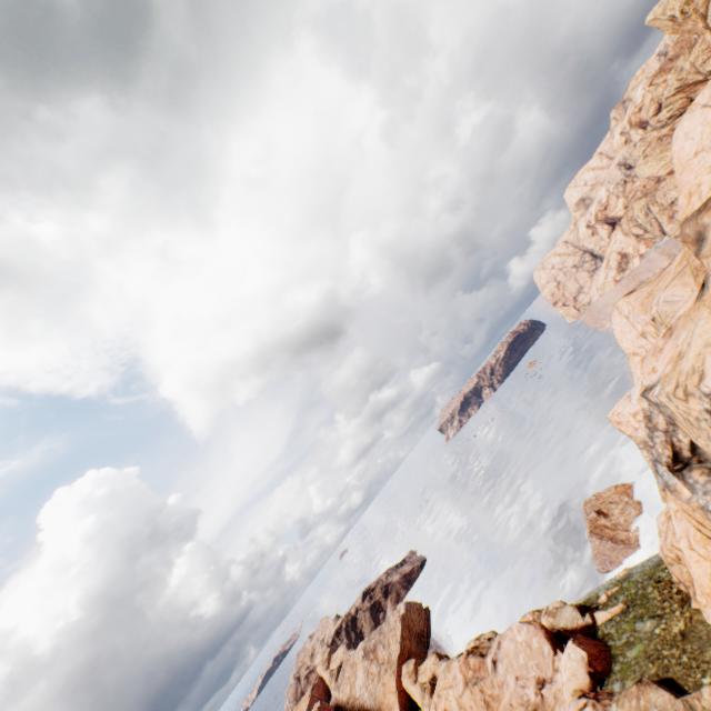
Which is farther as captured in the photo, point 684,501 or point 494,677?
point 494,677

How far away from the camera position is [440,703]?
128ft

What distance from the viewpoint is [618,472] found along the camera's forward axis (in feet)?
186

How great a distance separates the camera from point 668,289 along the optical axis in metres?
30.2

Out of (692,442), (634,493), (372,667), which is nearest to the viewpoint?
(692,442)

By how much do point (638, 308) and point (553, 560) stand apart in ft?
135

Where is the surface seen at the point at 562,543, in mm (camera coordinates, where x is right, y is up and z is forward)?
(32856, -29861, 56375)

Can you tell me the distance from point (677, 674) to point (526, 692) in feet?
46.3

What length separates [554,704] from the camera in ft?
101

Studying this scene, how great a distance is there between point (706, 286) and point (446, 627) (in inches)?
2947

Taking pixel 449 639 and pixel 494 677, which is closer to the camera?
pixel 494 677

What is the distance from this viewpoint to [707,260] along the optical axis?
72.4ft

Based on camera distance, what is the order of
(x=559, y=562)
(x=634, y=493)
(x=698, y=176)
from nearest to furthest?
1. (x=698, y=176)
2. (x=634, y=493)
3. (x=559, y=562)

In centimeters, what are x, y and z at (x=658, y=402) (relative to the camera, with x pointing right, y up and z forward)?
(1389, -217, 1631)

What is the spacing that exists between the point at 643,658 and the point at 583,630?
10.1m

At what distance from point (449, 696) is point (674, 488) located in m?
37.7

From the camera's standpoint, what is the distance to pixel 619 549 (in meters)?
44.6

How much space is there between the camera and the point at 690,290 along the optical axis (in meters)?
28.5

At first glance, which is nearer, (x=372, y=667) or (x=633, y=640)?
(x=633, y=640)

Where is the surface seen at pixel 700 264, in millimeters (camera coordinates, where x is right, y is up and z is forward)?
(25804, 6773, 26594)

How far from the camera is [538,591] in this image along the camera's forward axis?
2104 inches

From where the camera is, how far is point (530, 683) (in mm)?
33906

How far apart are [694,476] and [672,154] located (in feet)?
104
